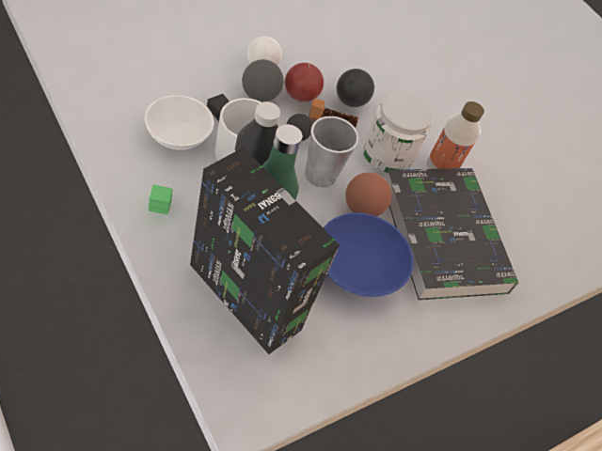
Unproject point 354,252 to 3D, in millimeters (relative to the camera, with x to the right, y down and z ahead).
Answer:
(75, 38, 1007)

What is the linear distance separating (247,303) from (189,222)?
0.180 m

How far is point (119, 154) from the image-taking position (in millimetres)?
1029

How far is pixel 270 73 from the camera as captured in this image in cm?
109.8

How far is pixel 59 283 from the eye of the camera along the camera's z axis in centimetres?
173.1

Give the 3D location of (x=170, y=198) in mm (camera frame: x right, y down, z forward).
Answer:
(-180, -37, 977)

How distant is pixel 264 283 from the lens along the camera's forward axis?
80.5 cm

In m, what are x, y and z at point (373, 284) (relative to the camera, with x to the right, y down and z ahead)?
(0.100, 0.081, 0.983)

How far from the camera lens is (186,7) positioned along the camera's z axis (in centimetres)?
124.5

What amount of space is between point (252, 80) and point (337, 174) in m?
0.203

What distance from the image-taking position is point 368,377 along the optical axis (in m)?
0.904

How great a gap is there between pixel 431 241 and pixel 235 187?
353 millimetres

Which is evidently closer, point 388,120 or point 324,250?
point 324,250

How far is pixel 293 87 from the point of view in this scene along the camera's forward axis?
3.698 feet

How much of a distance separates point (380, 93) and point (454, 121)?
195 millimetres

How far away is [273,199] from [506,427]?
1.231 m

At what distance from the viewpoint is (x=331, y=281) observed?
0.976m

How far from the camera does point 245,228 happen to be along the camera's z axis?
2.546 feet

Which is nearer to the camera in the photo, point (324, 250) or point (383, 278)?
point (324, 250)

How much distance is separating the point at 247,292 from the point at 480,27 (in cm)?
81.2
